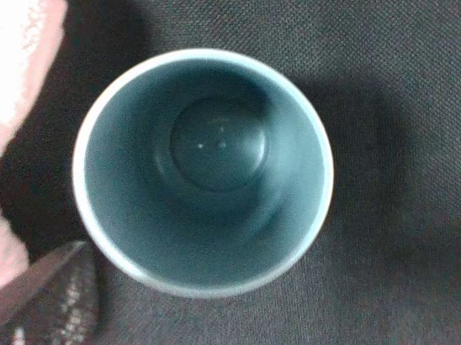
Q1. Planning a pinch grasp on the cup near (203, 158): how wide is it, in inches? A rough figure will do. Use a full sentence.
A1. The estimated width of the cup near (203, 158) is 3 in.

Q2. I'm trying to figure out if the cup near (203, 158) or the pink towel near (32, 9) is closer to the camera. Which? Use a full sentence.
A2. Between the cup near (203, 158) and the pink towel near (32, 9), the one more in the foreground is the pink towel.

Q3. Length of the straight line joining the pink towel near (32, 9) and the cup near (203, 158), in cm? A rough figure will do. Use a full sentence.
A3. Between the pink towel near (32, 9) and the cup near (203, 158), the distance is 10 cm.

